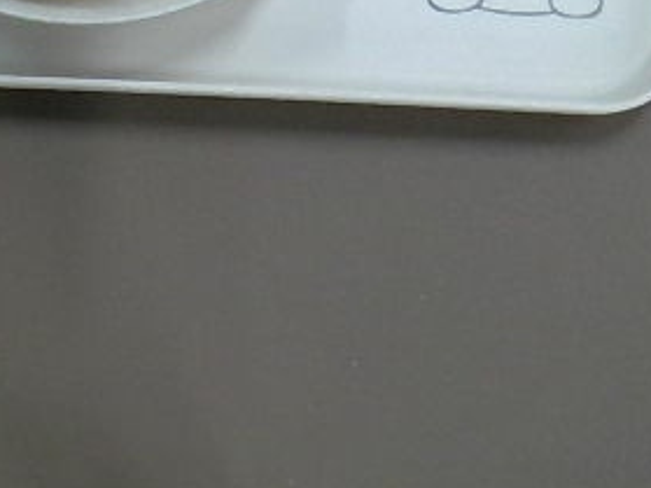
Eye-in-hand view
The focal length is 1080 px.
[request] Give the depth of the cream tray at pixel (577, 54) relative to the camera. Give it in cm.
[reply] 39.5 centimetres
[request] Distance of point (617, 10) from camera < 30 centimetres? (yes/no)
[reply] no
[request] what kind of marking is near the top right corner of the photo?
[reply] it's part of a simple dark line drawing with rounded shapes.
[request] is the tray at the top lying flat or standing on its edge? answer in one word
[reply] flat
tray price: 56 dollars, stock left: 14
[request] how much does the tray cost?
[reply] 56 dollars
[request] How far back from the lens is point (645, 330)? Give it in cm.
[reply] 38.7 centimetres
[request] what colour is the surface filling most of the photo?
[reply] the surface is a brownish grey.
